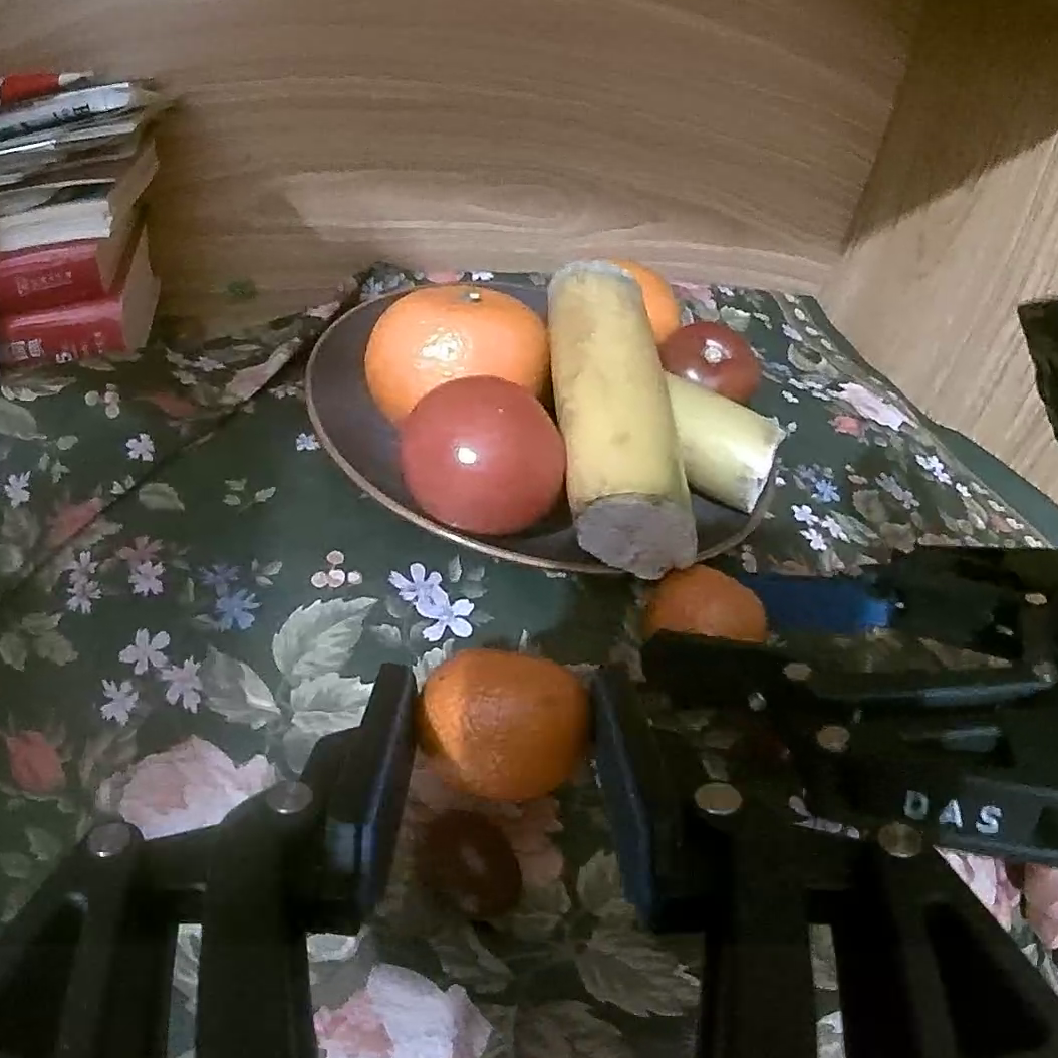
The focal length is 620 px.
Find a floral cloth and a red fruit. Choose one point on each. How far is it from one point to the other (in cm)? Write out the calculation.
Floral cloth: at (29, 607), depth ~ 14.9 cm
Red fruit: at (481, 450), depth ~ 16.2 cm
Offset in the image plane ~ 14.8 cm
Depth offset = 16.2 - 14.9 = 1.3 cm
Distance = sqrt(offset in the image plane**2 + depth offset**2) = sqrt(14.8**2 + 1.3**2) = 14.9 cm
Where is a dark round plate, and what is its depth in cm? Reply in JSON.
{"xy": [346, 418], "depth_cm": 21.4}
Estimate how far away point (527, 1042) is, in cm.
9.4
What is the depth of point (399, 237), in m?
0.33
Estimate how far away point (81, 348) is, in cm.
20.9
